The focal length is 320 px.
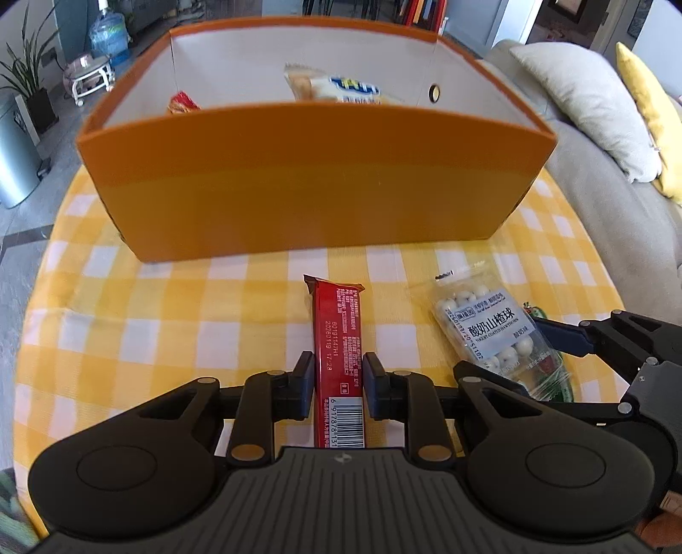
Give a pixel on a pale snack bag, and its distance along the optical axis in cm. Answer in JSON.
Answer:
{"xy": [336, 87], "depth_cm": 19.8}

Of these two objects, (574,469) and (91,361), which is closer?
(574,469)

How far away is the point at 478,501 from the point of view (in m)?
0.045

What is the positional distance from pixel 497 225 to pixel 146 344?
282mm

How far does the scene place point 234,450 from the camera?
0.061m

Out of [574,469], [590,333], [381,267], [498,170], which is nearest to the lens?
[574,469]

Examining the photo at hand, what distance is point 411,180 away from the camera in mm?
184

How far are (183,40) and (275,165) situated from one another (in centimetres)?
22.9

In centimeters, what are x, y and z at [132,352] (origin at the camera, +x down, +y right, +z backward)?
(4.3, -13.8, -17.2)

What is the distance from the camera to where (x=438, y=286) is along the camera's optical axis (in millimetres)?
230

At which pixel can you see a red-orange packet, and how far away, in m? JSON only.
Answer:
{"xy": [183, 104], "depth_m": 0.221}

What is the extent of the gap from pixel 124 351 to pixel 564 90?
0.820 m

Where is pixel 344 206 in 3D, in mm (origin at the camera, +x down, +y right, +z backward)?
(-50, 1, -196)

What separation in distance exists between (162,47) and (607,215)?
657mm

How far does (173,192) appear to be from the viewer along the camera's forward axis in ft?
0.510

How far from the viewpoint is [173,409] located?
0.257 feet

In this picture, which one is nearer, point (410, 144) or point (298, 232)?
point (410, 144)

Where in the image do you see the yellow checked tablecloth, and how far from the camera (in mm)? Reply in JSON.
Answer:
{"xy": [170, 323], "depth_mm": 187}

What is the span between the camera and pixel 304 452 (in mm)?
61

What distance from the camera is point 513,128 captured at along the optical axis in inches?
6.11

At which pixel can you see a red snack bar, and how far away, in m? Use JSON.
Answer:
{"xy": [336, 323], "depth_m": 0.162}
